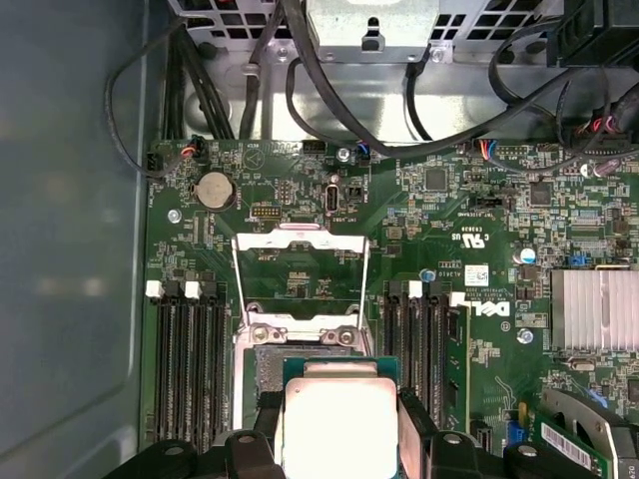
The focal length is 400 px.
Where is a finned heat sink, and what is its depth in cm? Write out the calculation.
Location: (594, 310)
Edges: (595, 270), (595, 349)
Span in the image = 349 - 270 = 79 px
Physical span ~ 4.1 cm
Depth = focal length * physical span / span in the image = 400 * 4.1 / 79 = 20.8 cm
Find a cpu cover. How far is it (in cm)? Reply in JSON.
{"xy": [265, 240], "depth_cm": 21.9}
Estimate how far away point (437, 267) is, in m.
0.218
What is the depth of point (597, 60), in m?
0.170
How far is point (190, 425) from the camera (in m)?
0.215
